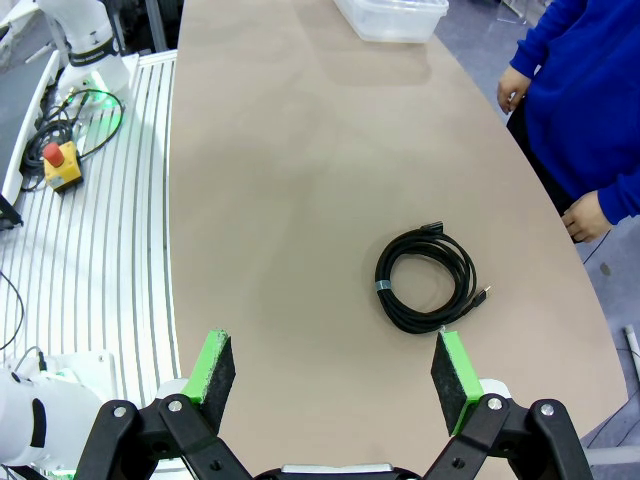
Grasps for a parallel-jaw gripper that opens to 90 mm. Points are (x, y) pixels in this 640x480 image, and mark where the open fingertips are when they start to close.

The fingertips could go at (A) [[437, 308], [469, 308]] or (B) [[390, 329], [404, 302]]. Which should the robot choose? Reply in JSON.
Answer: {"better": "B", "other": "too_narrow"}

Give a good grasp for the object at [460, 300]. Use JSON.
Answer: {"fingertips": [[443, 293], [463, 323]]}

